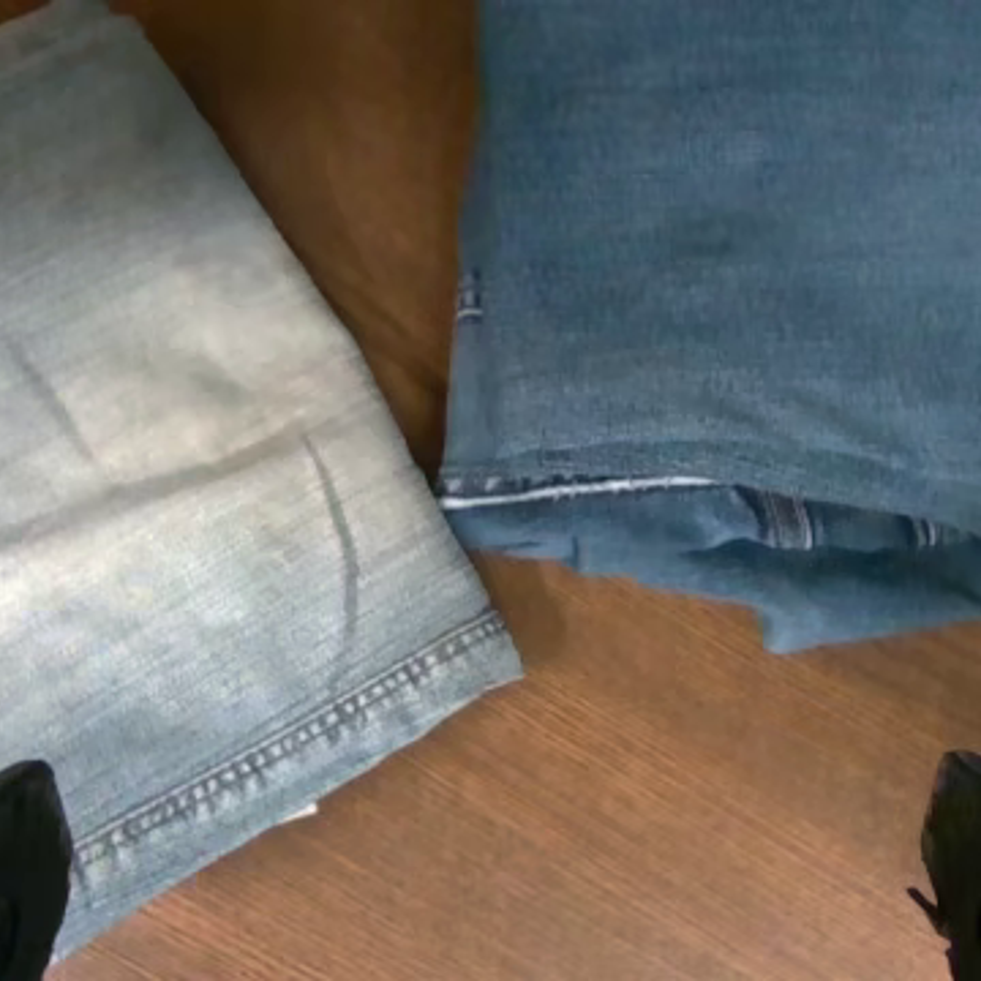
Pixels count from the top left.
If the end effector travels 0.08 meters straight along where it's pointed, does it stop short of the blue cloth seen at (769,423)? (yes/no)
Yes.

Relative to where the hand is now, is the blue cloth seen at (769,423) left or right?
Right.

How distant is the jeans seen at (153,598) from the gripper fingertips?
0.178 meters.

